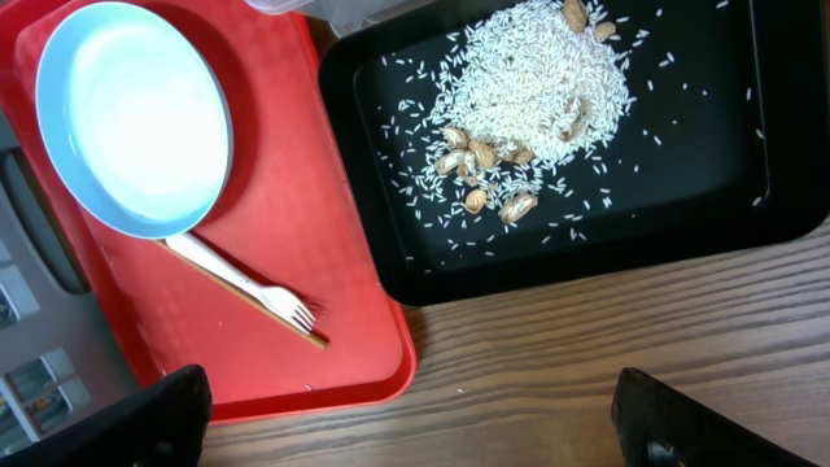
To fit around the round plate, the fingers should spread 182 mm.
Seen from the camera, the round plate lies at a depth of 354 mm.
